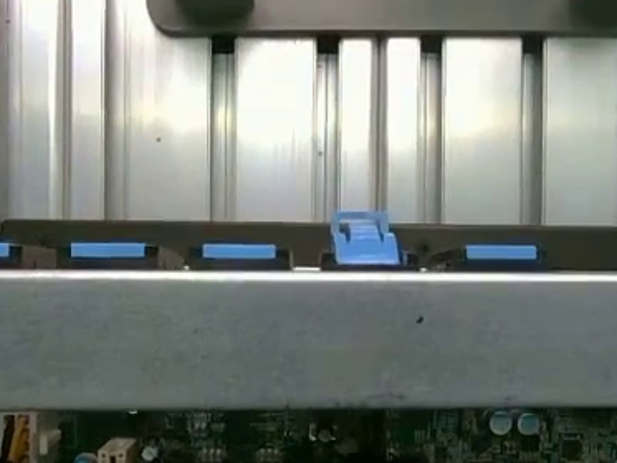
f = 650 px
Input: Can you tell how far the surface at (153, 415) is from the camera? Use cm. Return JSON.
Output: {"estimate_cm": 22.7}
Input: How far is the blue slot clips at (364, 240) from me, looking through this camera? Use cm. Return JSON.
Output: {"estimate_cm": 11.6}
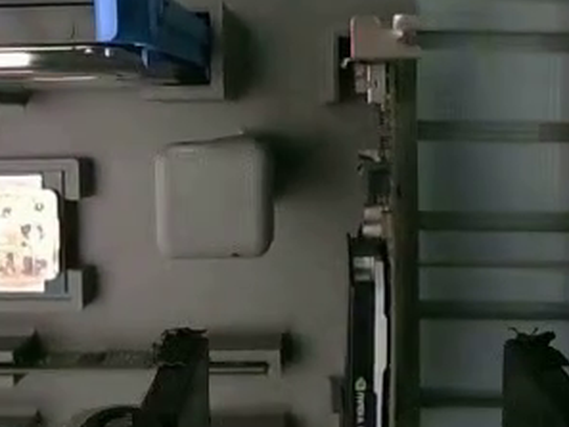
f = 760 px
Input: Can you tell how far the gpu at (376, 292) is from the camera? Use cm. Return JSON.
Output: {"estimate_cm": 25.5}
Input: How far is the raised grey block at (215, 200) from me, looking through this camera? Use cm. Return JSON.
Output: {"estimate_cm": 19.0}
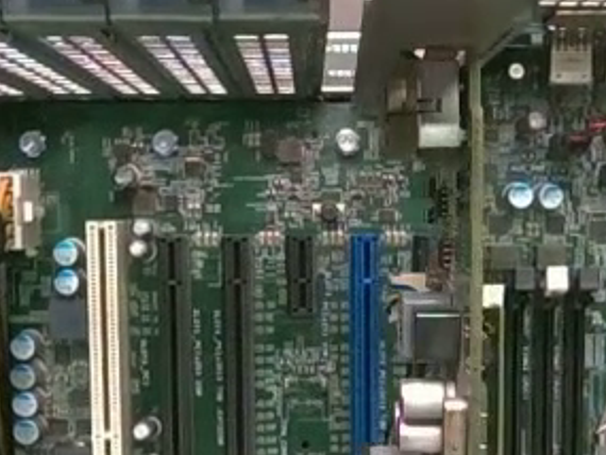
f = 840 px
Input: Can you tell how far the surface at (330, 200) is from the camera? Use cm. Return JSON.
Output: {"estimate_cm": 27.3}
Input: How far is the surface at (145, 147) from me, looking through this camera? Use cm. Return JSON.
Output: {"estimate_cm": 27.4}
